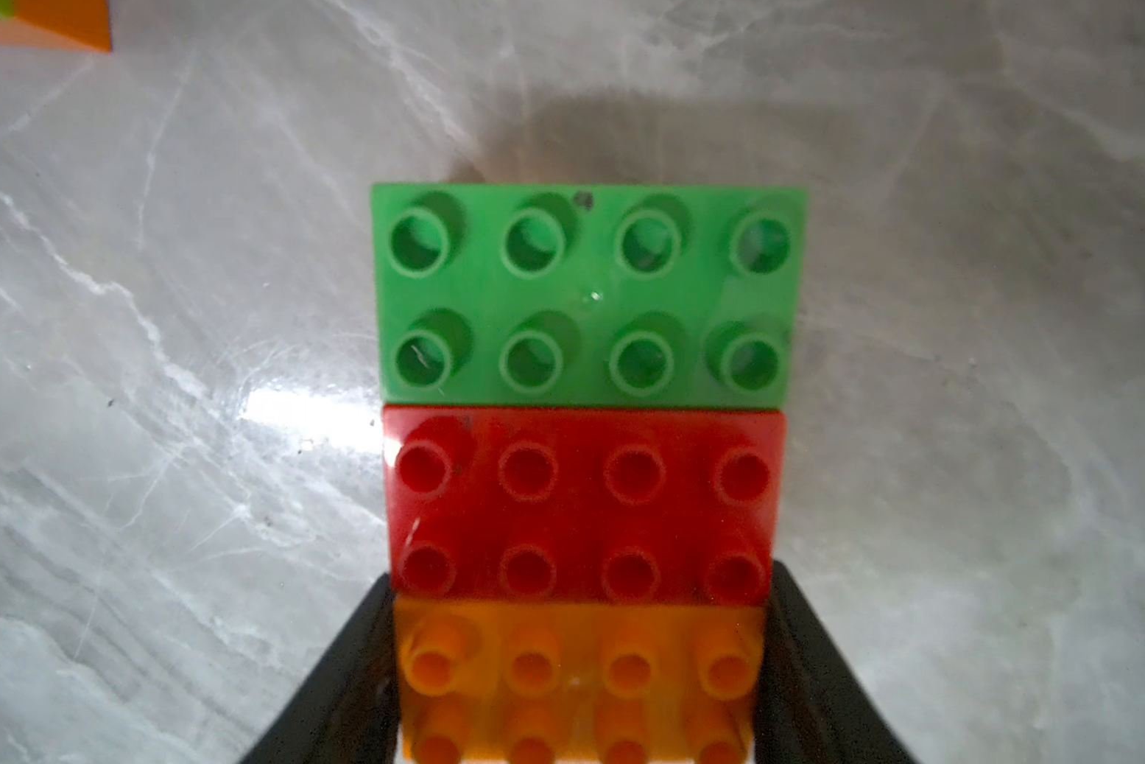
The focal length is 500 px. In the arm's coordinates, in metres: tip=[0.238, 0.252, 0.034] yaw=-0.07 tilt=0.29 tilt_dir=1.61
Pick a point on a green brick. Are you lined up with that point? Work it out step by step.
Green brick: pixel (592, 298)
Spot straight below the gripper: (544, 603)
Offset right in the picture ≈ 0.007 m
Offset up in the picture ≈ 0.057 m
Picture right, in the arm's axes = (cos(yaw), sin(yaw)) = (cos(-0.07), sin(-0.07)) = (0.998, -0.070)
Picture up, in the arm's axes = (-sin(yaw), cos(yaw)) = (0.070, 0.998)
Move = offset right · picture right + offset up · picture up = 0.007 · (0.998, -0.070) + 0.057 · (0.070, 0.998) = (0.011, 0.056) m
New position = tip + move = (0.238, 0.252) + (0.011, 0.056) = (0.249, 0.308) m
Distance to move = √(0.011² + 0.056²) = 0.057 m
Lined up (within 0.02 m)? 0.057 ≥ 0.02, so no
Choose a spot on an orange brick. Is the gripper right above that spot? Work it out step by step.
Orange brick: pixel (579, 675)
Spot straight below the gripper: (544, 603)
Offset right in the picture ≈ 0.006 m
Offset up in the picture ≈ -0.001 m
Picture right, in the arm's axes = (cos(yaw), sin(yaw)) = (cos(-0.07), sin(-0.07)) = (0.998, -0.070)
Picture up, in the arm's axes = (-sin(yaw), cos(yaw)) = (0.070, 0.998)
Move = offset right · picture right + offset up · picture up = 0.006 · (0.998, -0.070) + (-0.001) · (0.070, 0.998) = (0.006, -0.001) m
New position = tip + move = (0.238, 0.252) + (0.006, -0.001) = (0.244, 0.251) m
Distance to move = √(0.006² + (-0.001)²) = 0.006 m
Lined up (within 0.02 m)? 0.006 < 0.02, so yes
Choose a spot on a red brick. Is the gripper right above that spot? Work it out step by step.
Red brick: pixel (583, 507)
Spot straight below the gripper: (544, 603)
Offset right in the picture ≈ 0.006 m
Offset up in the picture ≈ 0.026 m
Picture right, in the arm's axes = (cos(yaw), sin(yaw)) = (cos(-0.07), sin(-0.07)) = (0.998, -0.070)
Picture up, in the arm's axes = (-sin(yaw), cos(yaw)) = (0.070, 0.998)
Move = offset right · picture right + offset up · picture up = 0.006 · (0.998, -0.070) + 0.026 · (0.070, 0.998) = (0.008, 0.026) m
New position = tip + move = (0.238, 0.252) + (0.008, 0.026) = (0.246, 0.278) m
Distance to move = √(0.008² + 0.026²) = 0.027 m
Lined up (within 0.02 m)? 0.027 ≥ 0.02, so no
